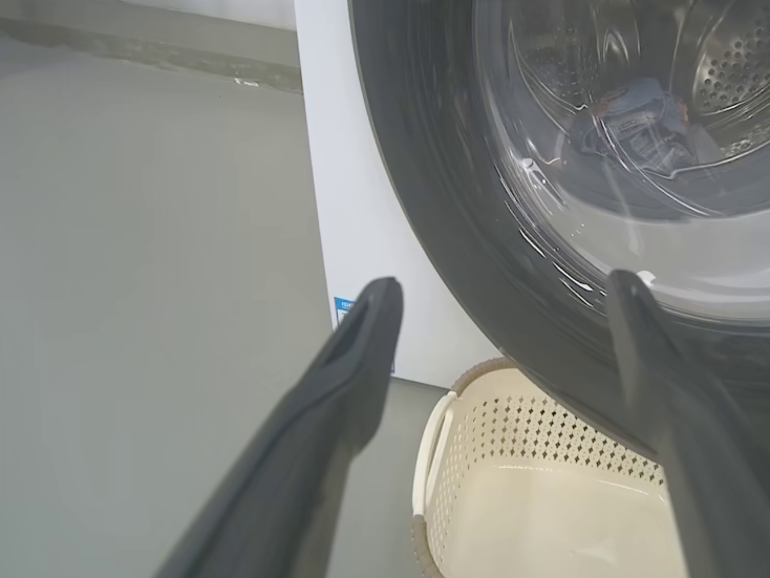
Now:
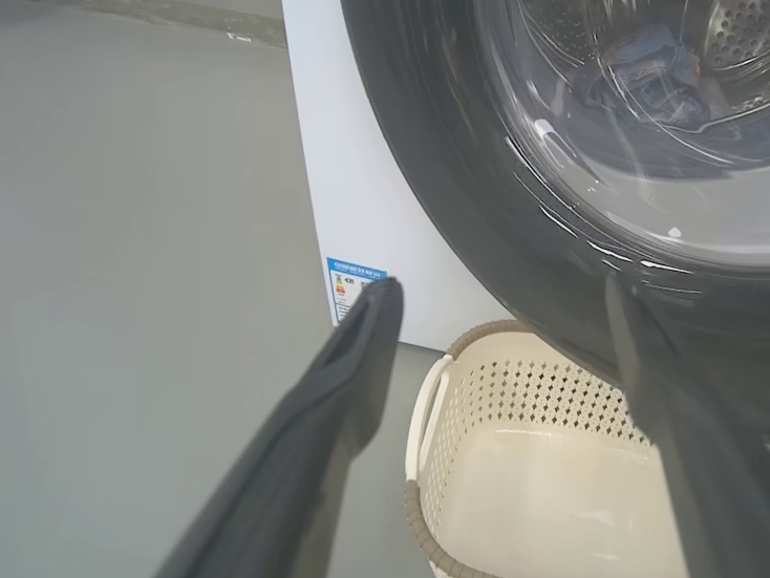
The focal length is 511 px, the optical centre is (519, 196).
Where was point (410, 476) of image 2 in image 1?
[417, 511]
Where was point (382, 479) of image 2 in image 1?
[386, 507]
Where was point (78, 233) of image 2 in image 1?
[89, 274]
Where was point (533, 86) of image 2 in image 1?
[528, 137]
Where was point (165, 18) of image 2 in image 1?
[174, 64]
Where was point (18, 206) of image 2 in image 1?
[31, 247]
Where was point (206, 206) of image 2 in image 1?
[213, 246]
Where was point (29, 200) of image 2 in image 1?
[42, 242]
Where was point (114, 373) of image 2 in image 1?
[124, 413]
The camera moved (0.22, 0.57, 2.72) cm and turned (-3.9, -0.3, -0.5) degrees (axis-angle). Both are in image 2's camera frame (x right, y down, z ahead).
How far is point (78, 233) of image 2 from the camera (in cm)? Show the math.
Same point in image 1: (89, 274)
Lens distortion: too large to triangulate
Depth by eye: about 63.9 cm
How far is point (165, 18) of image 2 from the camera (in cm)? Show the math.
Same point in image 1: (174, 64)
Lens distortion: too large to triangulate
Depth by eye: about 106.8 cm
